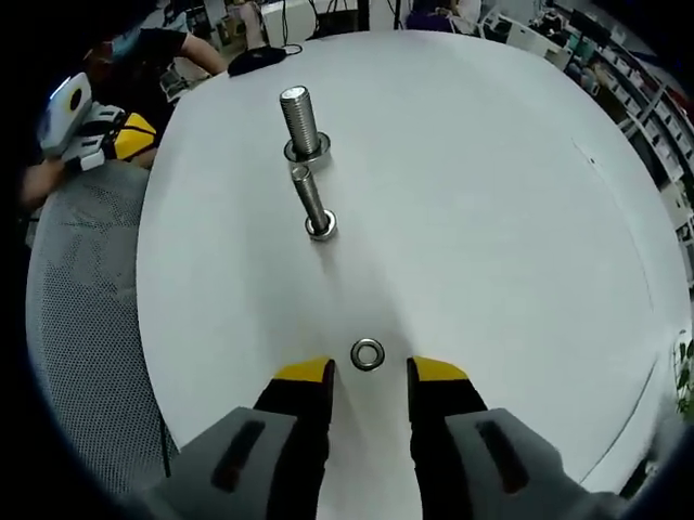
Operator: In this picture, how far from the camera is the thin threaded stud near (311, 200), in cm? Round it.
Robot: 11 cm.
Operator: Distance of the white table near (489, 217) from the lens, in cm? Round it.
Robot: 14 cm.
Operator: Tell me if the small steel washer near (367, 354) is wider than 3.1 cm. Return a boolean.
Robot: False
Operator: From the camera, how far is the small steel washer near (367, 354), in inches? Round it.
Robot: 5 in.
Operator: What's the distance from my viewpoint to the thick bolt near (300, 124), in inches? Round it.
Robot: 5 in.
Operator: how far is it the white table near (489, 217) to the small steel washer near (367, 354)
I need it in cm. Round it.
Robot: 12 cm.
